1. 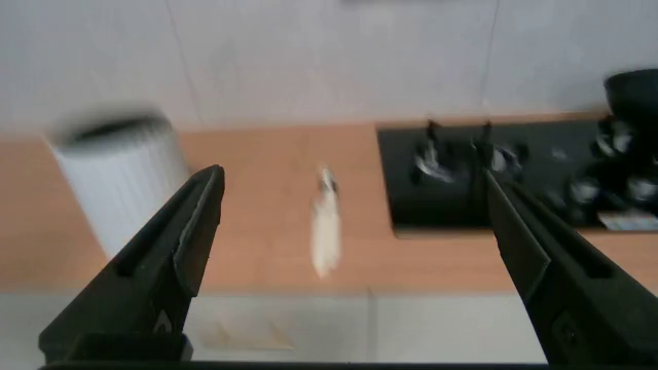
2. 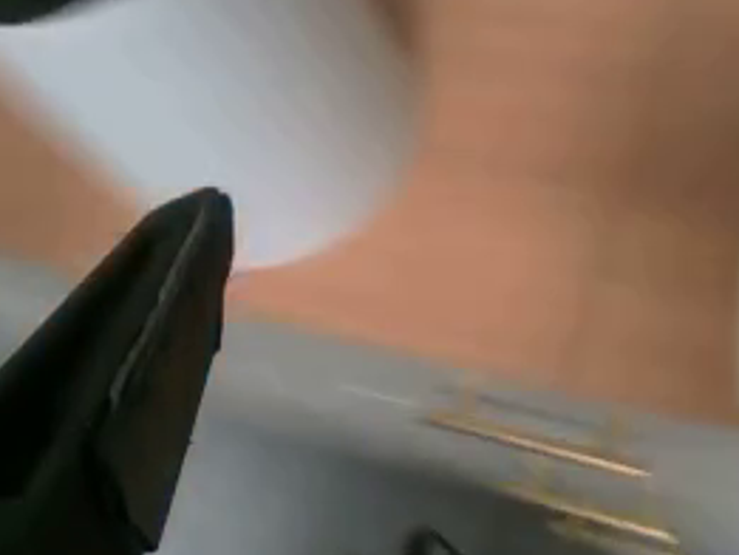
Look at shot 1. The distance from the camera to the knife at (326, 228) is 56.4cm.
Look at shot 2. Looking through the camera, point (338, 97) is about 44.0cm away.
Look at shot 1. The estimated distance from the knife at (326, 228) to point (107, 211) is 31.7cm.
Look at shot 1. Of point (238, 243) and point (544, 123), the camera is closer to point (238, 243).
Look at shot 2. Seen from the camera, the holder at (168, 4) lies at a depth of 35.1cm.
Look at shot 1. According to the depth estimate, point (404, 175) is 70.9cm from the camera.
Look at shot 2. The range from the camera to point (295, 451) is 136.6cm.
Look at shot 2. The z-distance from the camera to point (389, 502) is 128.9cm.
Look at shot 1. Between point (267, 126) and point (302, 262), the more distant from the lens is point (267, 126).
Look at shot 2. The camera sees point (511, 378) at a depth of 45.4cm.
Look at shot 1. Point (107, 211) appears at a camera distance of 44.0cm.
